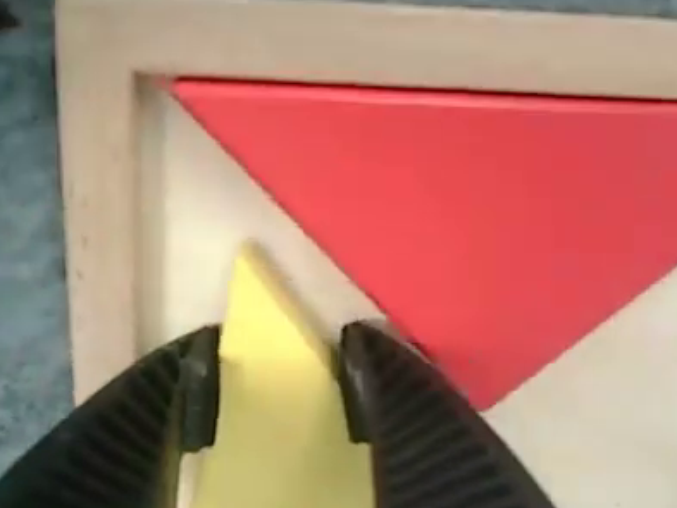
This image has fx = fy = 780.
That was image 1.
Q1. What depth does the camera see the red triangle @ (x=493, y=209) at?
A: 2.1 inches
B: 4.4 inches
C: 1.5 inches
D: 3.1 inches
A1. B

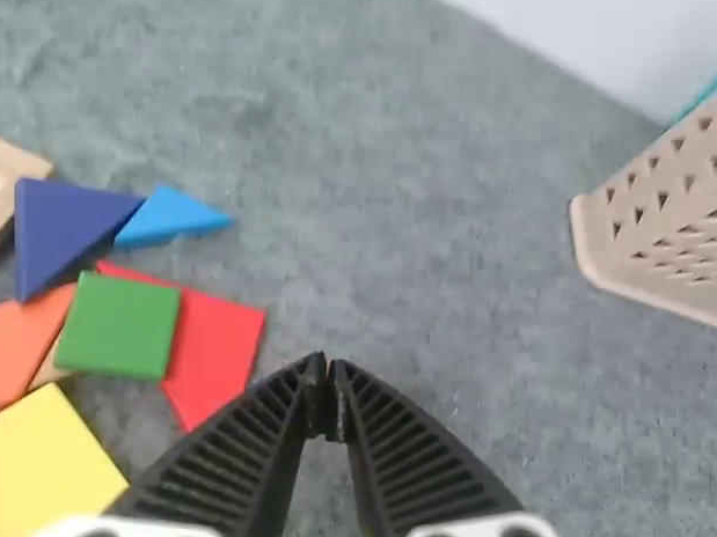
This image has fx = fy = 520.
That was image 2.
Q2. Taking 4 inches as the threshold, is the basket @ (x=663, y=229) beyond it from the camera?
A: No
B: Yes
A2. B

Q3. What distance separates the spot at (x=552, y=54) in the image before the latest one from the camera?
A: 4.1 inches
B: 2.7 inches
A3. A

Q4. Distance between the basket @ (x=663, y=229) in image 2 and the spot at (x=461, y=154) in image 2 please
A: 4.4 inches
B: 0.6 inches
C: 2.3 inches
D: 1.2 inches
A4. A

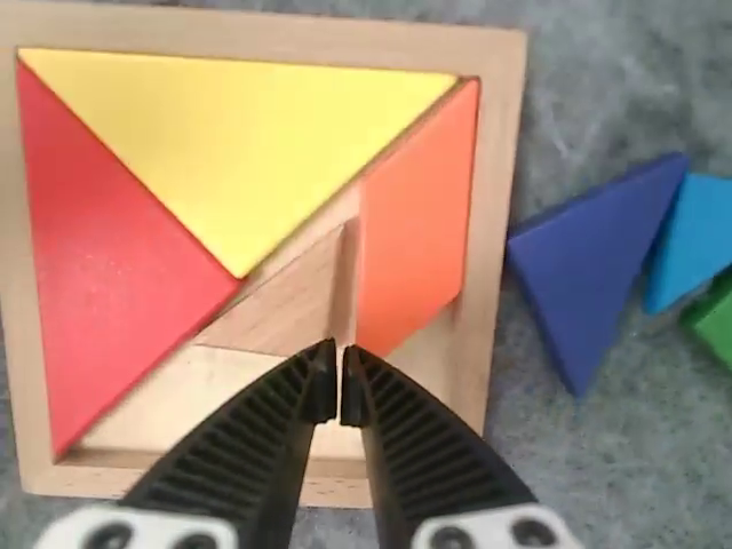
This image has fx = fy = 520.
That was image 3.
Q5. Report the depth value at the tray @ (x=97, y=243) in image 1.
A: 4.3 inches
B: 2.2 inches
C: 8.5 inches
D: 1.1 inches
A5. A

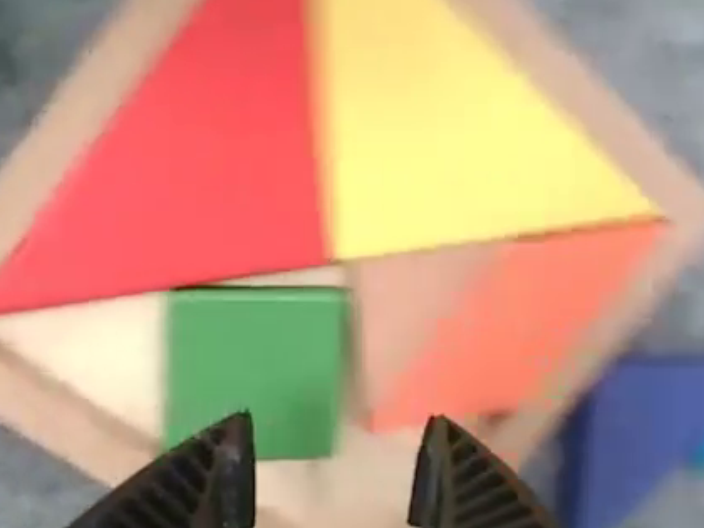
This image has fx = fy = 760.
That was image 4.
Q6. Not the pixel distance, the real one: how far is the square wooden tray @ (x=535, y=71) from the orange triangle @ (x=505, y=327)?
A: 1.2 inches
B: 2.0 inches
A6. B

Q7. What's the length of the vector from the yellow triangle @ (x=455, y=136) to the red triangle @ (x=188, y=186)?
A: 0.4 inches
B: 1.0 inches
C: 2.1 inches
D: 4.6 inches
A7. C

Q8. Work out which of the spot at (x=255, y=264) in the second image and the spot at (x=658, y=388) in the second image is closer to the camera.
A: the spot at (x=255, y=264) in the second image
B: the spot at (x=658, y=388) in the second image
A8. A

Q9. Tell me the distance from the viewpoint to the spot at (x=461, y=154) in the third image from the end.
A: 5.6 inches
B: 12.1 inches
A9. B

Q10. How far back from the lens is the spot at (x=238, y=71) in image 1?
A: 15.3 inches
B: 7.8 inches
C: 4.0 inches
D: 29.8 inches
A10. C

